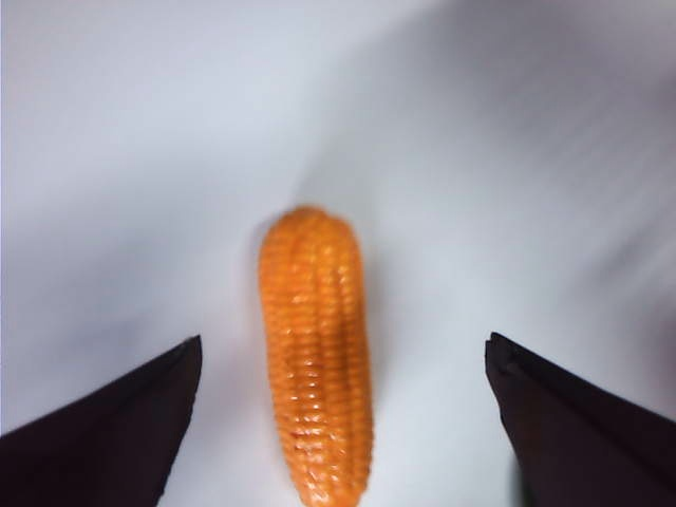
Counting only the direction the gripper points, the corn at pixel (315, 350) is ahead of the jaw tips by 5.5 centimeters.
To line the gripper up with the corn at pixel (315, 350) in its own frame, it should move 1.3 centimeters left and 3.4 centimeters down.
